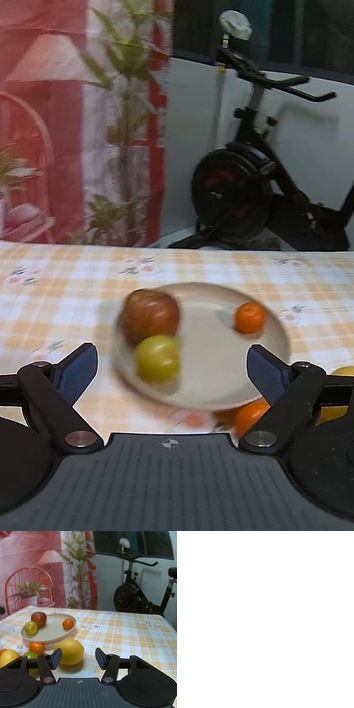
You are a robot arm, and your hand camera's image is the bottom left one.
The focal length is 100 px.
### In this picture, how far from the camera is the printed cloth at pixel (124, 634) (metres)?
0.306m.

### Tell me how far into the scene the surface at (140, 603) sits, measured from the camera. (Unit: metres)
1.139m.

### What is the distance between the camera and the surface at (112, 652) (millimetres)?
237mm.

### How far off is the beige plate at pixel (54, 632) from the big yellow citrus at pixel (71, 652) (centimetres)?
16.9cm.

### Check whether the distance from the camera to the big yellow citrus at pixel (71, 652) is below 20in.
Yes.

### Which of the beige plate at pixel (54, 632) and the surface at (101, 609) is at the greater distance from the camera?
The surface at (101, 609).

